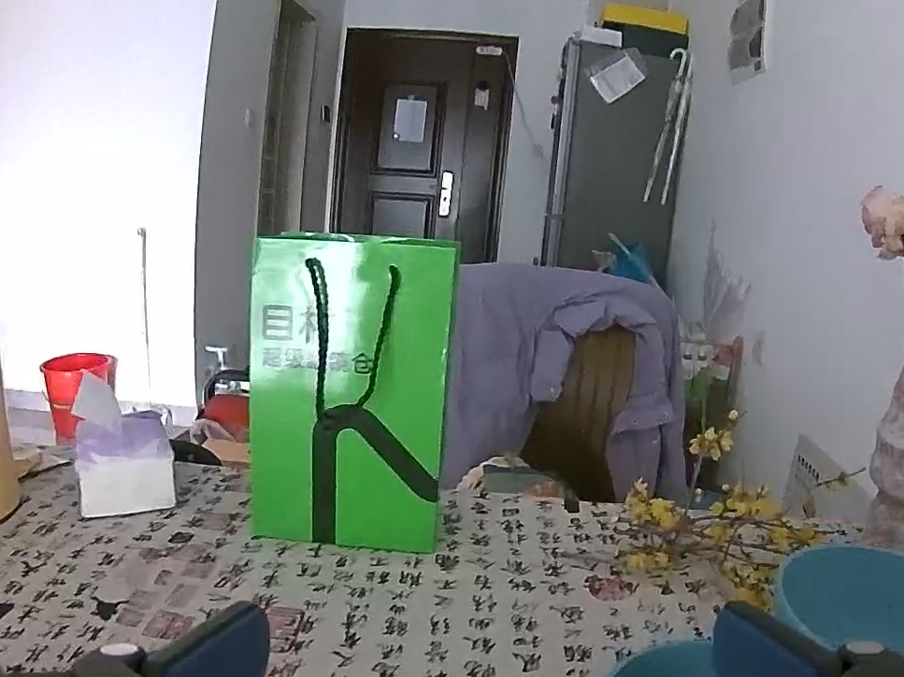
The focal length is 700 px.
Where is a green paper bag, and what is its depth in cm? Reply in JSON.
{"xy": [351, 317], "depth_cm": 59.8}
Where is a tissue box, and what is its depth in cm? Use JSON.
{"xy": [123, 464], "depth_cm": 64.3}
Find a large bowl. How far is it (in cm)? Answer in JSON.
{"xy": [839, 595], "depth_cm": 41.0}
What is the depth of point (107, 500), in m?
0.64
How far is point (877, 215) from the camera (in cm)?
59.4
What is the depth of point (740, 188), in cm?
229.2
